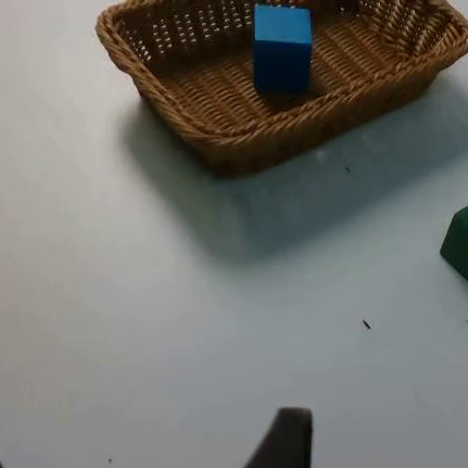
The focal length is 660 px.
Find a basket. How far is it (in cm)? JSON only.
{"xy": [345, 91], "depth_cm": 53.5}
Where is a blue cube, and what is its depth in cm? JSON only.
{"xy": [281, 46], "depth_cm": 57.1}
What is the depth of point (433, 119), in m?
0.631
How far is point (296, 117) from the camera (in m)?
0.511
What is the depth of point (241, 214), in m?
0.538
